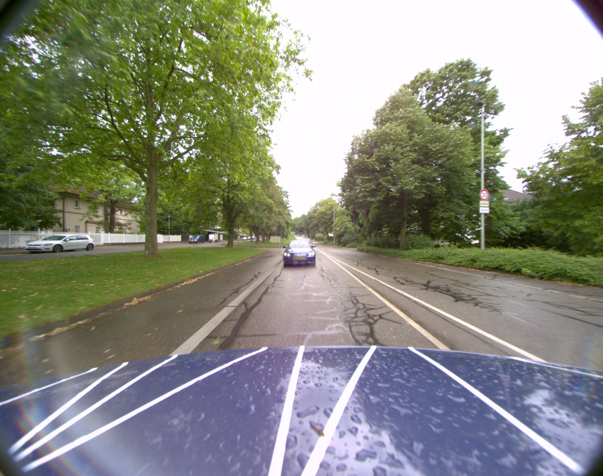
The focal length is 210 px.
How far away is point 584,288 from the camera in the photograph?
23.7 feet

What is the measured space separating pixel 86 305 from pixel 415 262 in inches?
647

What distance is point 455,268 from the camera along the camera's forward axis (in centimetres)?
1191

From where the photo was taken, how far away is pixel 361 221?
132 feet

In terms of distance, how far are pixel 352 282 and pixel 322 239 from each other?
67546 millimetres

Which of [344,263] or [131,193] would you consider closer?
[344,263]

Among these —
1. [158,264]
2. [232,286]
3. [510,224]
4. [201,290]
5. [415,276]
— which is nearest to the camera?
[201,290]

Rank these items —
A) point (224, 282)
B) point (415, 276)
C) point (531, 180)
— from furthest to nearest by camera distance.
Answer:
point (531, 180) > point (415, 276) > point (224, 282)

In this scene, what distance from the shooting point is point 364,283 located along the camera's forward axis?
763 cm

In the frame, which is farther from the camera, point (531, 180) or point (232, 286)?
point (531, 180)

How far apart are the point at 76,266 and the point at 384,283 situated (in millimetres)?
13104

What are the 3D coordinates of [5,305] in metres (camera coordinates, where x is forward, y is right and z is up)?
(4.89, -6.87, -1.51)

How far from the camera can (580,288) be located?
720 cm

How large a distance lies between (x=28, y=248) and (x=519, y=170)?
3435 centimetres

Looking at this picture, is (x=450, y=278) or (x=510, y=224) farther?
(x=510, y=224)

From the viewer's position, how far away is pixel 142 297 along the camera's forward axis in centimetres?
613

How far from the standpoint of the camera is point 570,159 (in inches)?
428

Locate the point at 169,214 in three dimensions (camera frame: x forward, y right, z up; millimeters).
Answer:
(35949, -22659, 4382)

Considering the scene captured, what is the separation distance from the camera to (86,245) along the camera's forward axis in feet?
60.9

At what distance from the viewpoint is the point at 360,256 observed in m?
19.1

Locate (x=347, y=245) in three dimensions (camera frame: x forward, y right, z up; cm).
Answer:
(3474, 742, -86)

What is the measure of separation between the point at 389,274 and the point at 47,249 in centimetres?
2369

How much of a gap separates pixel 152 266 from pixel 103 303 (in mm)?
5530
